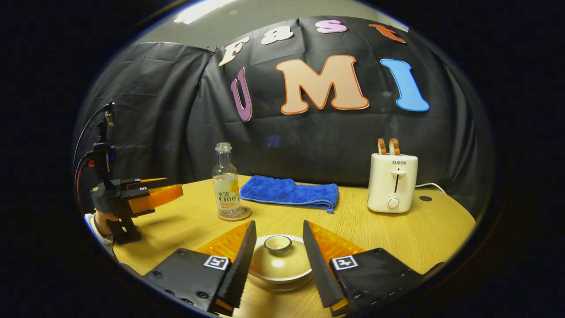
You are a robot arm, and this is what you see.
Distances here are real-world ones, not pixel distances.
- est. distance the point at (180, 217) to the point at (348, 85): 31 inches
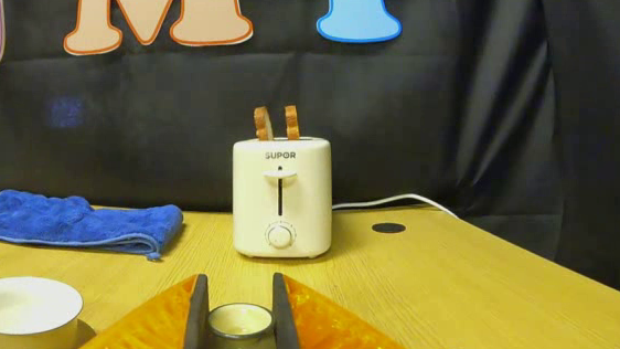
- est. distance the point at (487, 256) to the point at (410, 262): 4 inches
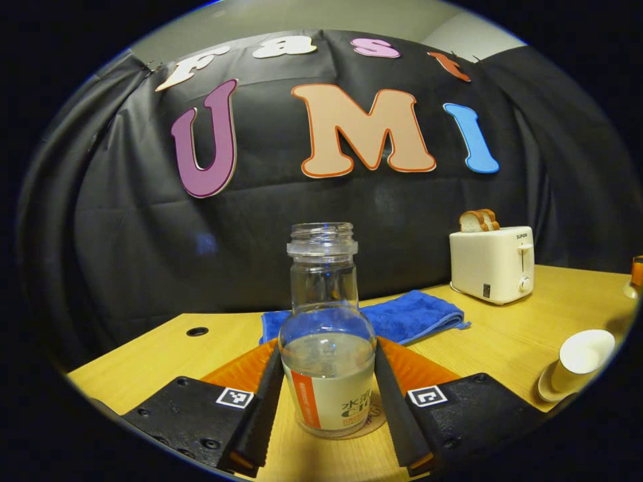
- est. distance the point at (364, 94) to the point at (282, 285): 24 inches
